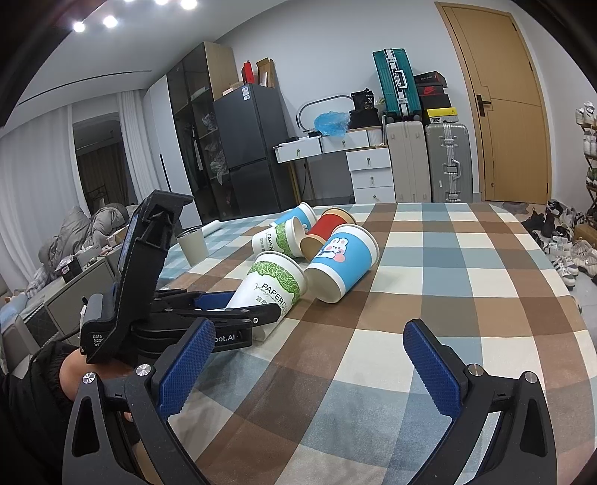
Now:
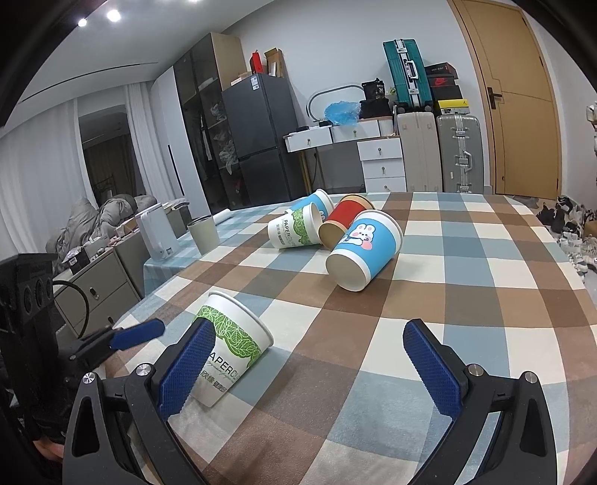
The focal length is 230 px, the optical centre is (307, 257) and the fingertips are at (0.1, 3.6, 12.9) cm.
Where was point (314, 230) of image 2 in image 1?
[296, 244]
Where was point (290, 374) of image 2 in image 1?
[267, 382]
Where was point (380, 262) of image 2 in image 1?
[354, 275]
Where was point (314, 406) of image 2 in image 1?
[289, 413]
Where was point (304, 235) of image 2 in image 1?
[286, 249]
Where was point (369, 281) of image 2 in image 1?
[344, 293]
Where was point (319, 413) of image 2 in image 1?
[293, 420]
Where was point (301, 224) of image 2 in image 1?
[283, 237]
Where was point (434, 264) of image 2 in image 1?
[412, 275]
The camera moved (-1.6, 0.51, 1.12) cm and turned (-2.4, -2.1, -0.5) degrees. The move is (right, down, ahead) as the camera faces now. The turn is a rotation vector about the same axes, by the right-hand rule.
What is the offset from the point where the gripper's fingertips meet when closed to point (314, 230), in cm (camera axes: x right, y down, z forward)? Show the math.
Match in image 1: (296, 244)
Lens distortion: small
Corrected for the turn = (296, 244) rotated by (2.4, 2.1, 0.5) degrees = (305, 234)
Shift in x = 305 - 314 = -9 px, too small to triangulate
Estimated depth ~ 37.8 cm
Right of the camera = (x - centre x) * depth / focal length = (314 - 307) * 37.8 / 230 = 1.2 cm
Down from the camera = (y - centre y) * depth / focal length = (230 - 257) * 37.8 / 230 = -4.4 cm
From the fingertips = (right, down, depth) - fingertips = (1.2, -4.4, 37.8) - (0.1, 3.6, 12.9) = (1.1, -8.0, 24.9) cm
Would closing now pinch that exact spot? no
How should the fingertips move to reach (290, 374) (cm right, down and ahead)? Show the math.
Match in image 1: (267, 382)
Lens distortion: too large to triangulate
Estimated depth ~ 18.7 cm
Right of the camera ~ -1.6 cm
Down from the camera ~ 10.5 cm
From the fingertips = (right, down, depth) - fingertips = (-1.6, 10.5, 18.7) - (0.1, 3.6, 12.9) = (-1.7, 6.9, 5.8) cm
Would closing now pinch that exact spot? no
